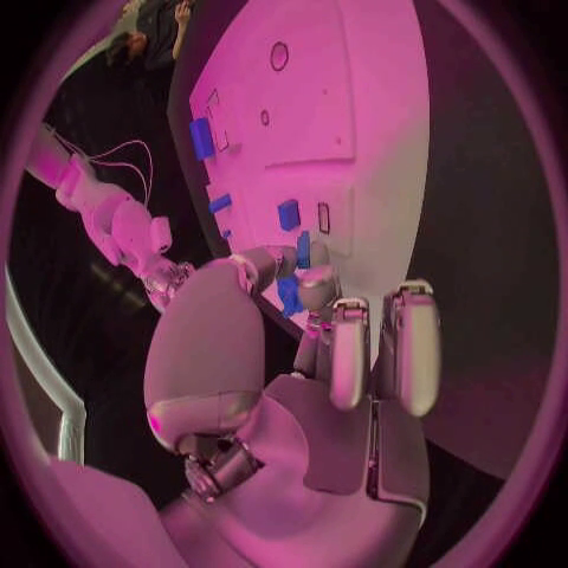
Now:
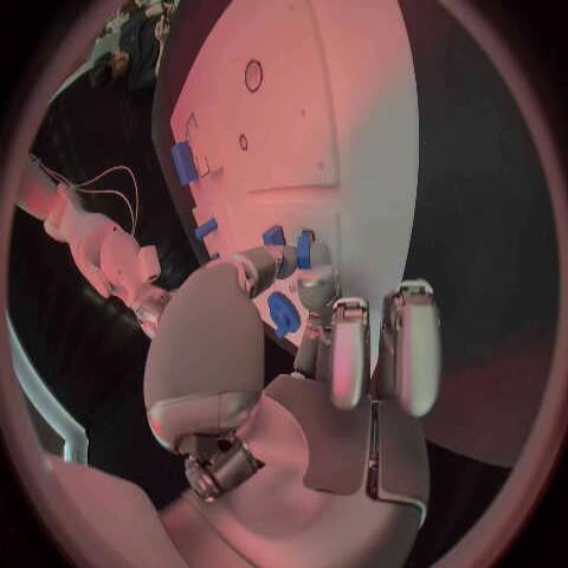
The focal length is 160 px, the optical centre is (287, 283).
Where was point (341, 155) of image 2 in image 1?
[359, 134]
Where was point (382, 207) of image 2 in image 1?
[396, 186]
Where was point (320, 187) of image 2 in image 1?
[337, 163]
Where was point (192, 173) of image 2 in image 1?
[209, 148]
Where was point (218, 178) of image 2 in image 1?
[235, 153]
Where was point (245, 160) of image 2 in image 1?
[266, 135]
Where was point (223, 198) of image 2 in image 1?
[239, 173]
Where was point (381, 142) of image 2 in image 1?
[397, 125]
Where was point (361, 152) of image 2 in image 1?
[378, 132]
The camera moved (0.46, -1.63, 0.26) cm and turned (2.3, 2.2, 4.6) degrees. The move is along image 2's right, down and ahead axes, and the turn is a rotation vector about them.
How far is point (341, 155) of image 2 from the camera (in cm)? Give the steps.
Match in image 1: (359, 134)
Lens distortion: too large to triangulate
Depth by eye ≈ 9.3 cm
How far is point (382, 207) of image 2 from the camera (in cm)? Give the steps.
Match in image 1: (396, 186)
Lens distortion: too large to triangulate
Depth by eye ≈ 9.3 cm
